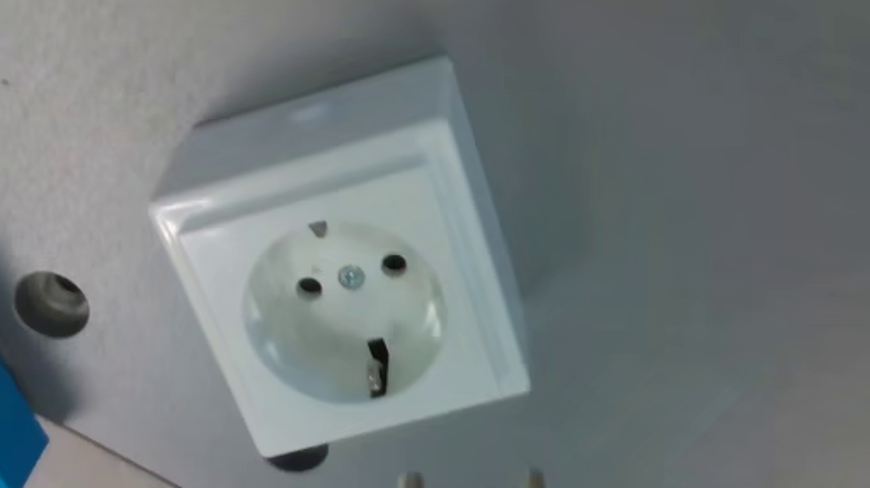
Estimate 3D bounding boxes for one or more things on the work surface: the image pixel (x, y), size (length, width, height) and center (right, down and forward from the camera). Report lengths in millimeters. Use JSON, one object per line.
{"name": "white power socket", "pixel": [341, 257], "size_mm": [59, 59, 49], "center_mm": [-16, 1, 225]}

